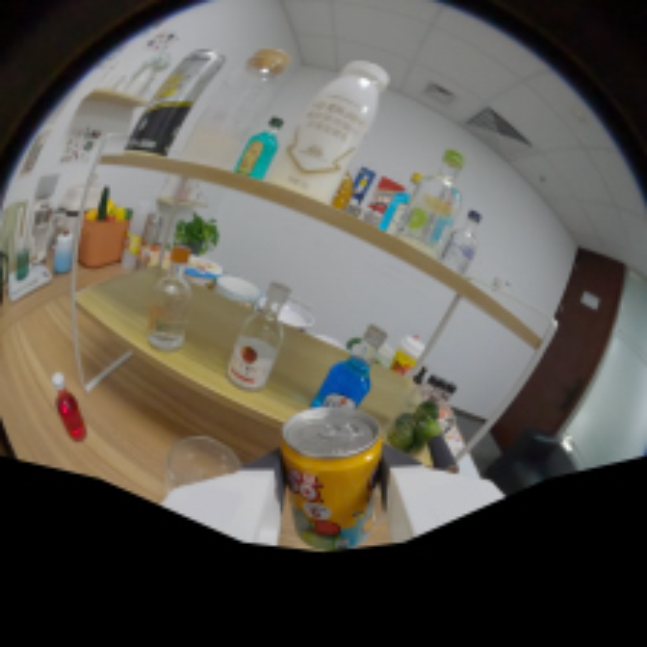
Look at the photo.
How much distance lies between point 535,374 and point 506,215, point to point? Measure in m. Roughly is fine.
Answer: about 1.72 m
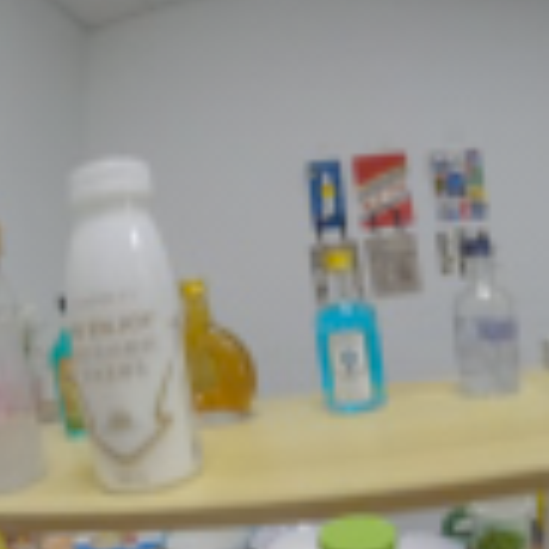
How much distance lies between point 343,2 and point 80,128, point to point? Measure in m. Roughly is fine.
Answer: about 1.24 m
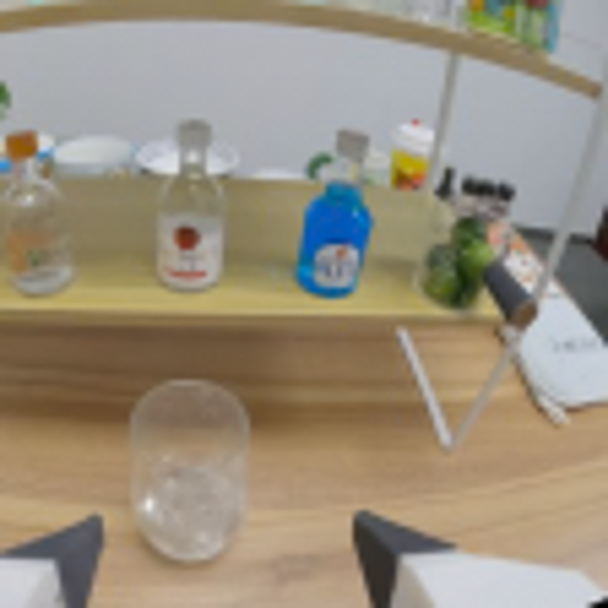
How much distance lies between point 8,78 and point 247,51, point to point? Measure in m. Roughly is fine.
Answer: about 1.05 m
